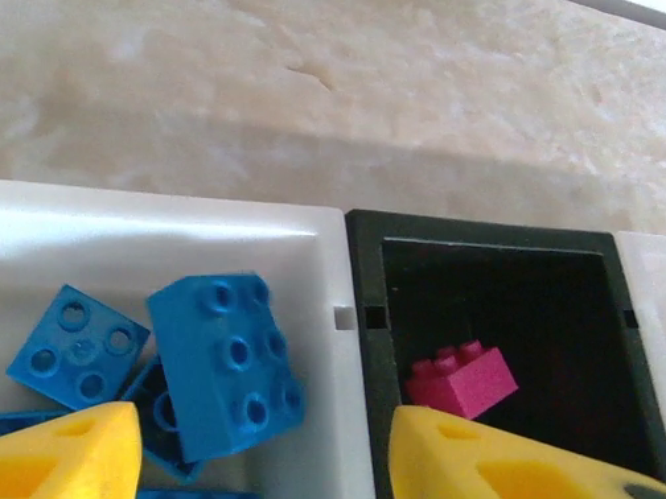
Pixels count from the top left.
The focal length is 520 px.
Input: Which is farther from the gripper's fingertips, the pink lego located at (468, 379) or the blue brick located at (147, 392)?
Options: the blue brick | the pink lego
Output: the pink lego
Input: Keeping the pink lego located at (468, 379) where it is, which way must the blue lego located at (77, 357) be moved to reach it, right or left?
Options: right | left
Output: right
Input: Moving 8.6 centimetres along the pointing direction, do the gripper's fingertips undershoot the blue lego located at (77, 357)?
Options: No | Yes
Output: No
